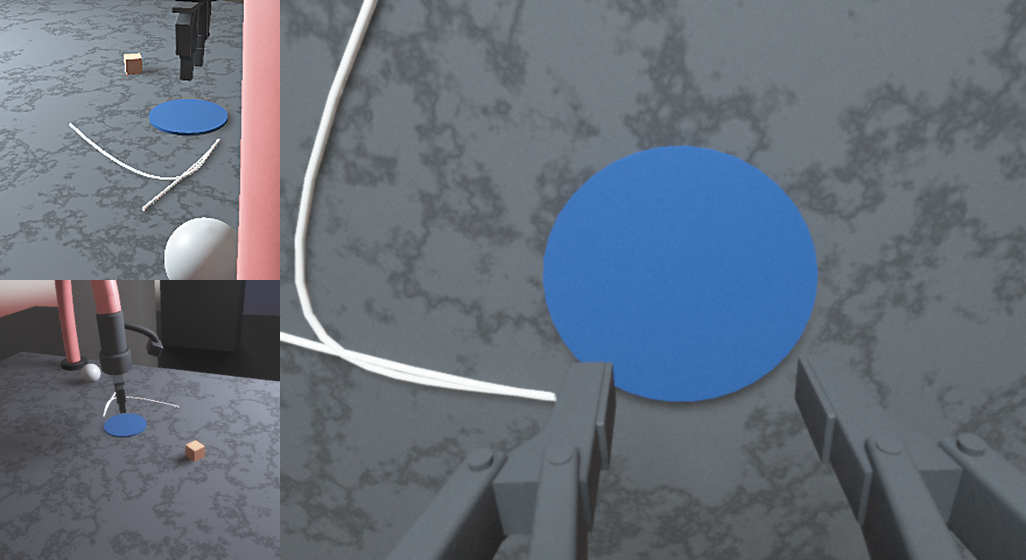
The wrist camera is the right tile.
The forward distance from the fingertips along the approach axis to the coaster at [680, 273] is 5.5 cm.
